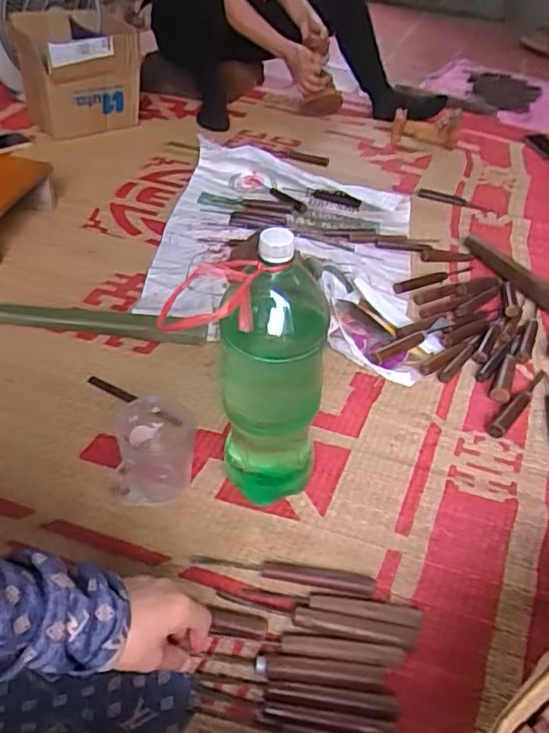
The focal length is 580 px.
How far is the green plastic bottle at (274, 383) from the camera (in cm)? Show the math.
Endpoints: (284, 229), (254, 504)
True size ≈ 27.9 cm
Size in pixels = sqrt((284 - 254)^2 + (504 - 229)^2) = 277 px
Distance from the camera = focal length * true size / size in pixels = 580 * 27.9 / 277 = 58.4 cm
